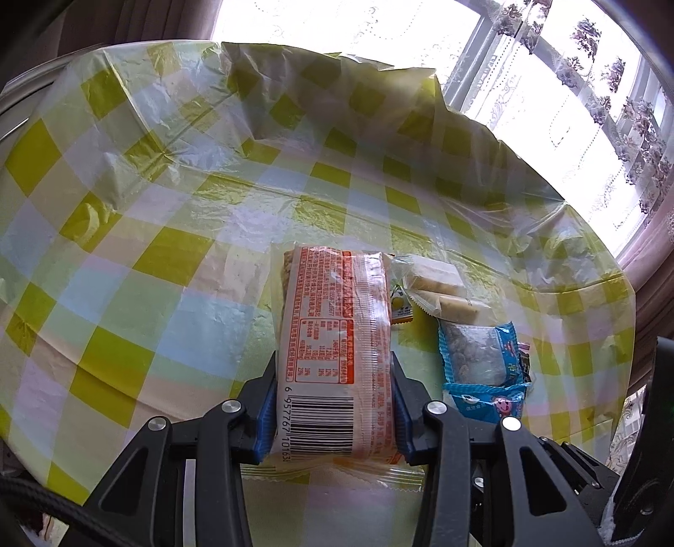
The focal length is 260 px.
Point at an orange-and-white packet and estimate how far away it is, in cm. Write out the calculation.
Position in the image: (333, 365)
Edges: (277, 354), (390, 352)
Apparent size = sqrt((390 - 277)^2 + (354 - 352)^2) = 113 px
Actual size ≈ 4.3 cm
Depth = focal length * actual size / apparent size = 260 * 4.3 / 113 = 9.9 cm
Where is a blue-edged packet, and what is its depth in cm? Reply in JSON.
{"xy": [466, 396], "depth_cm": 14.5}
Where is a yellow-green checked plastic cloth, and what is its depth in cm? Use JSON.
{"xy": [151, 185], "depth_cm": 21.7}
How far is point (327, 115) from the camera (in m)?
0.38
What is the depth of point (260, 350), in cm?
16.4
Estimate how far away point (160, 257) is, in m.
0.18
